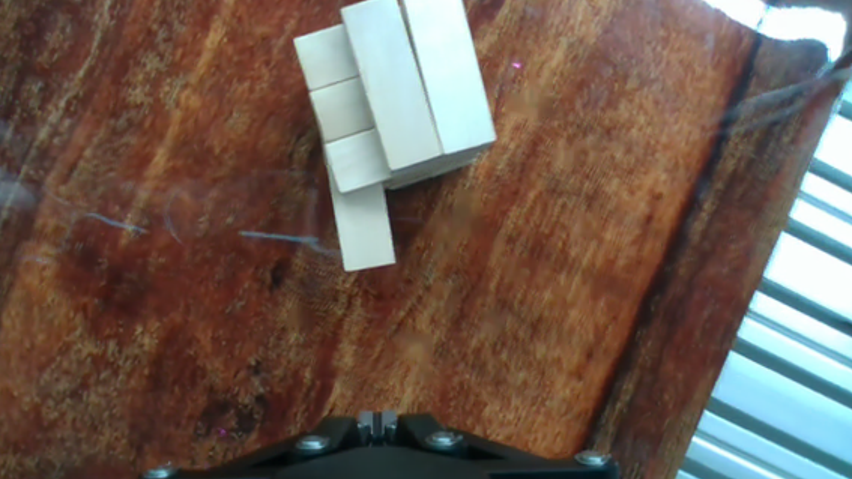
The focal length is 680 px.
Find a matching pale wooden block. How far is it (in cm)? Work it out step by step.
Pixel: (322, 48)
Edges: (318, 32), (334, 83)
Apparent size = sqrt((334 - 318)^2 + (83 - 32)^2) = 53 px
Physical size: about 2.4 cm
Distance = focal length * physical size / apparent size = 680 * 2.4 / 53 = 30.8 cm
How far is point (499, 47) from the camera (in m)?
0.41
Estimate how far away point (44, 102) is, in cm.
39.7
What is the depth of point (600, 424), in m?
0.41
